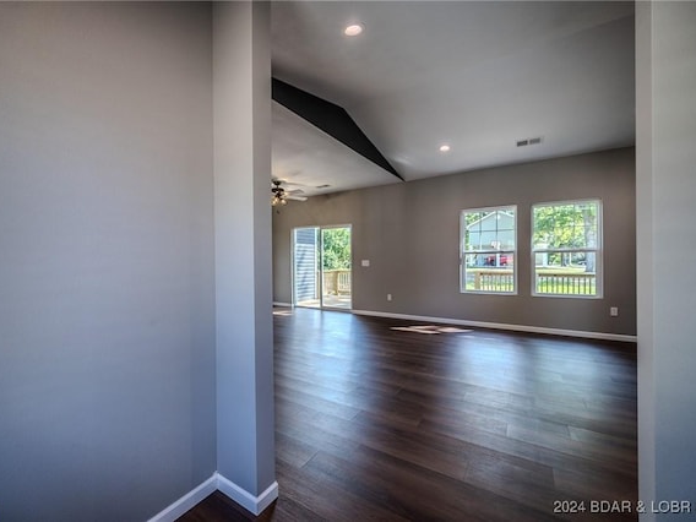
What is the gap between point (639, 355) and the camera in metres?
1.07

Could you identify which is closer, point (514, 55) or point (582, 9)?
point (582, 9)

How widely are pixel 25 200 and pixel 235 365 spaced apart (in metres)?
1.03

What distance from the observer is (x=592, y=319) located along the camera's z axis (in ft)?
15.3

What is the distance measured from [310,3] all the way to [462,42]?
4.30 feet

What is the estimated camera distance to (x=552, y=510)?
1.47m

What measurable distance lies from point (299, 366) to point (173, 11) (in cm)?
311

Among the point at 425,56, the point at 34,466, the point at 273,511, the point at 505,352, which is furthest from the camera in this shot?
the point at 505,352

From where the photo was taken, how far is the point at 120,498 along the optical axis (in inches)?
46.9

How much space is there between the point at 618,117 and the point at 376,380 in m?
4.20

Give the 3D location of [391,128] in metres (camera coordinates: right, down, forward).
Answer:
(0.59, -1.83, 4.12)

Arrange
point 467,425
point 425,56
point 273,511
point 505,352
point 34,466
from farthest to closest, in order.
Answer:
point 505,352 > point 425,56 > point 467,425 > point 273,511 > point 34,466

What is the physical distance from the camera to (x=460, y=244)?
5583 mm

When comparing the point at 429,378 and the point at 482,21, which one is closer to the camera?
the point at 482,21

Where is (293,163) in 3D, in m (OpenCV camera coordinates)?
(-0.86, -1.50, 4.56)

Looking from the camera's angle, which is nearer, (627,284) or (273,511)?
(273,511)

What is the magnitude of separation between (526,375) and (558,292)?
98.0 inches

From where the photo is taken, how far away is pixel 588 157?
15.4ft

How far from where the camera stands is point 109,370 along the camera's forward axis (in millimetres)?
1161

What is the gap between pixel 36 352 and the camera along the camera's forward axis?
97cm

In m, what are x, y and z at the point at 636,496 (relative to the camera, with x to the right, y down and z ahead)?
(1.47, 1.20, 1.57)

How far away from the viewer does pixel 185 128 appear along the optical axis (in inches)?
55.9

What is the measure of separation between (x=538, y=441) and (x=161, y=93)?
116 inches
